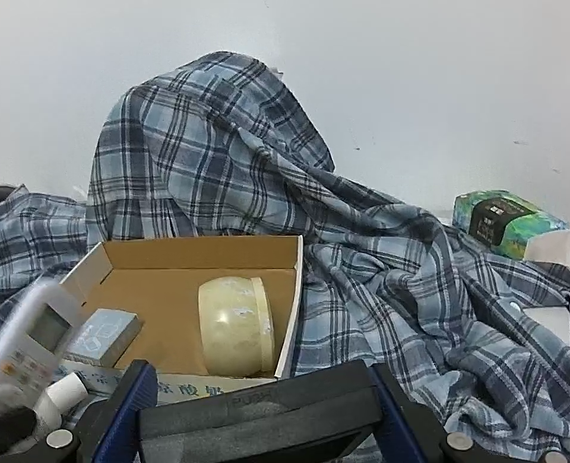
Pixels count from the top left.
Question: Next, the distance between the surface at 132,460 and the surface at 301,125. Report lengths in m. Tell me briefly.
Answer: The distance from the surface at 132,460 to the surface at 301,125 is 0.365 m.

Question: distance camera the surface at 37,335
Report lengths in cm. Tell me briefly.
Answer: The surface at 37,335 sits 14.8 cm from the camera.

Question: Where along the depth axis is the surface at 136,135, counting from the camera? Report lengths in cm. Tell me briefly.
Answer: The surface at 136,135 is at a depth of 35.1 cm.

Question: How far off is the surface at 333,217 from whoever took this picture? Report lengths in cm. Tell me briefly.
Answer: The range from the camera to the surface at 333,217 is 36.1 cm.

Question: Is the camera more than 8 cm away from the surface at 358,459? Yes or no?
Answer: Yes

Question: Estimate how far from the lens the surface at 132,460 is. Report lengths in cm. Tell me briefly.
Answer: The camera sees the surface at 132,460 at a depth of 7.8 cm.

